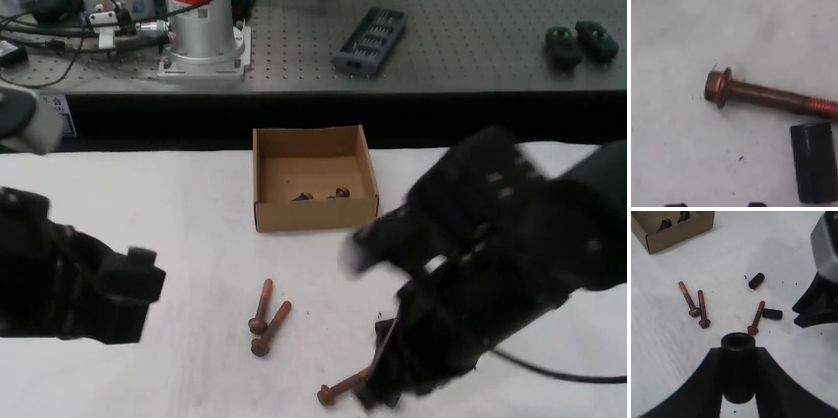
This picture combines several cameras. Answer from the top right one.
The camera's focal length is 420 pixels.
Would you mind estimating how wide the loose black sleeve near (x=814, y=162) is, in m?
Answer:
0.018 m
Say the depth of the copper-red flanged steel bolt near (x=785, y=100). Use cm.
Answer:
18.9 cm
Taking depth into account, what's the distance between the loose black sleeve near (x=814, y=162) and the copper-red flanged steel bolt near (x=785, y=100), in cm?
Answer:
3.0 cm
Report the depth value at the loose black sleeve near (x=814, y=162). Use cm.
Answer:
18.0 cm
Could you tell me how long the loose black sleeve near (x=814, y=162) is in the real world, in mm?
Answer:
34 mm
